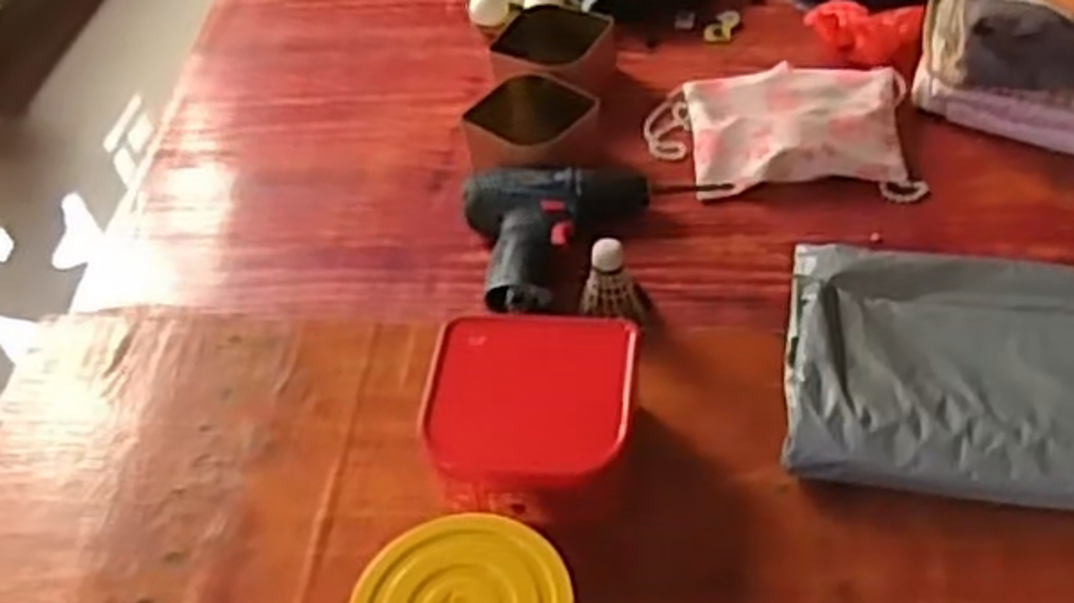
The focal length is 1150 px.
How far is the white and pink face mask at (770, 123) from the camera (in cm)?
112.1
